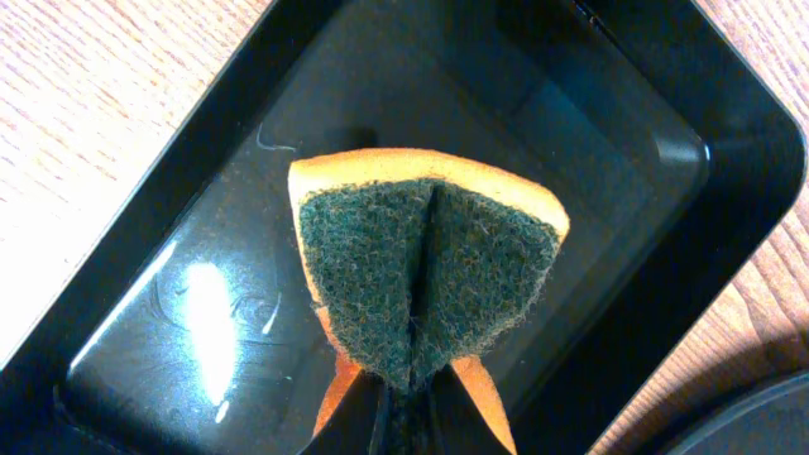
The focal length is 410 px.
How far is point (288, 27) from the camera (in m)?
0.133
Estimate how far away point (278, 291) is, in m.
0.168
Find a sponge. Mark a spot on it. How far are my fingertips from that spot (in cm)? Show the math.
Where the fingertips would meet: at (403, 373), depth ~ 9.5 cm
Sponge: at (431, 233), depth ~ 8.0 cm
Ahead = object depth - fingertip depth = 8.0 - 9.5 = -1.5 cm
Right of the fingertips ~ 0.6 cm
Down from the fingertips ~ -3.3 cm
Straight-line distance = sqrt(ahead**2 + right**2 + down**2) = sqrt((-1.5)**2 + 0.6**2 + (-3.3)**2) = 3.7 cm
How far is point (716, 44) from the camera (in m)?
0.142
